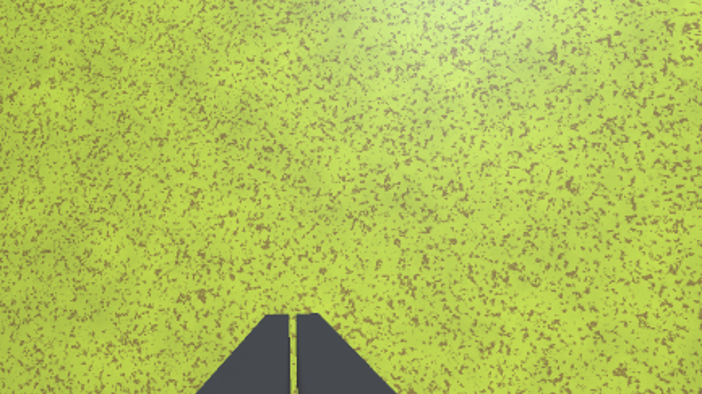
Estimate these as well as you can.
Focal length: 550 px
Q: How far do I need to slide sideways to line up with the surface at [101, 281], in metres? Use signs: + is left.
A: +0.161
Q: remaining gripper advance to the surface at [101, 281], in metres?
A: 0.313
